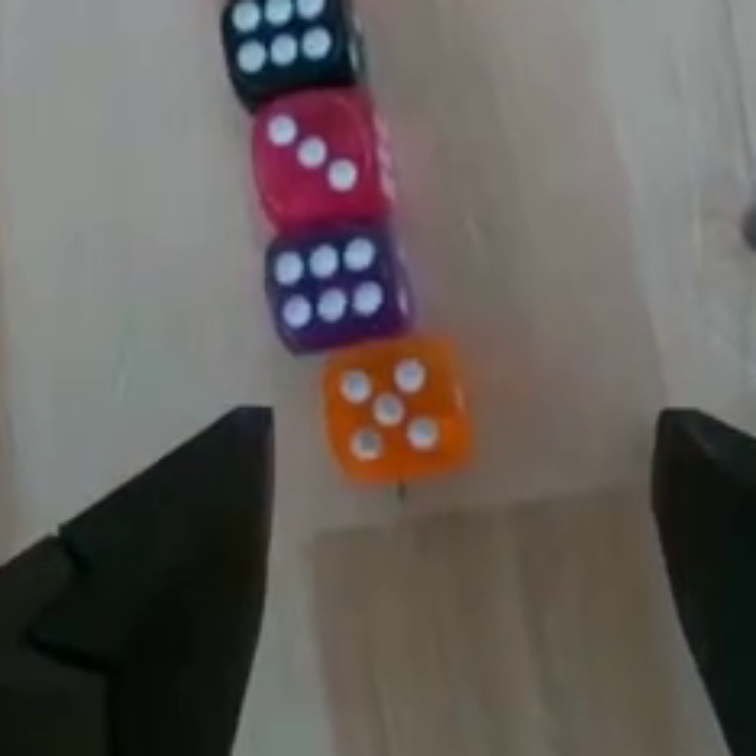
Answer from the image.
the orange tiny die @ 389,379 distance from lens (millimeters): 110
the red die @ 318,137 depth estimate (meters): 0.113
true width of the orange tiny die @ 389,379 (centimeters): 1.4
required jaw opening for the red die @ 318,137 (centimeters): 1.5
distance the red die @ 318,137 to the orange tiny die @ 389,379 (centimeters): 2.7
